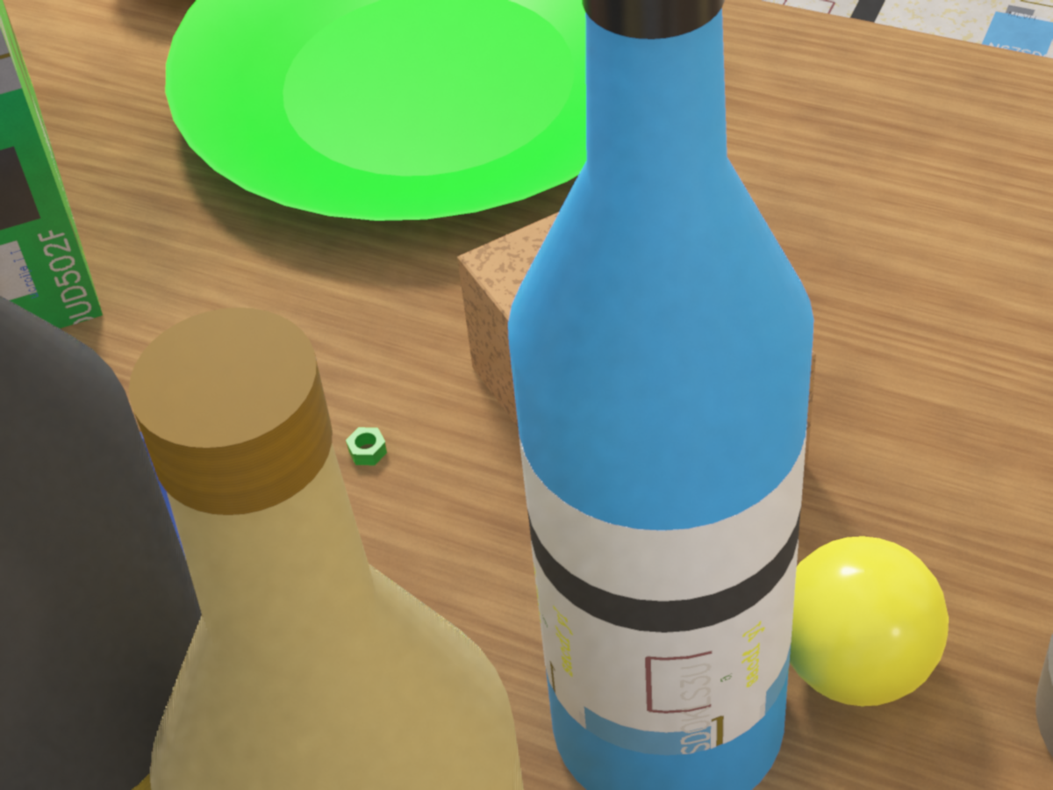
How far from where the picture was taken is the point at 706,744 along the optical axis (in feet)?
1.719

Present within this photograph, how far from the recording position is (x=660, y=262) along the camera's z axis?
0.398 metres

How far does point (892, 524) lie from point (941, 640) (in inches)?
3.08

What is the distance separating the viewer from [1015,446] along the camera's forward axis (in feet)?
2.115

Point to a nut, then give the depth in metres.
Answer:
(363, 439), 0.665 metres

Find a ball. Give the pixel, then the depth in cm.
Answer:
[866, 621], 54.1 cm

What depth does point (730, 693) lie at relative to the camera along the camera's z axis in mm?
508

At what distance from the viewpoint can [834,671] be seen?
54.8 centimetres

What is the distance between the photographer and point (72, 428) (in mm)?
349

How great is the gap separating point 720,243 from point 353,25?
47.3 cm

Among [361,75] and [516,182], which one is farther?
[361,75]

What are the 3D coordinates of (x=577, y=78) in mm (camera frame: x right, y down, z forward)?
(23, -142, 795)

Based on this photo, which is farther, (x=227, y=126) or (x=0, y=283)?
(x=227, y=126)

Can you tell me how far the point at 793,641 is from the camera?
0.557 metres

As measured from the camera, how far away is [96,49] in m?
0.842

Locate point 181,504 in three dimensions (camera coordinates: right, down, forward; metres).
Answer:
(-0.056, 0.018, 0.290)

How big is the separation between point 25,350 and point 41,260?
35.9 centimetres

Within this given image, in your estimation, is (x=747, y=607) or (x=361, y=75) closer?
(x=747, y=607)

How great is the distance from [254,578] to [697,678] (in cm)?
22.4
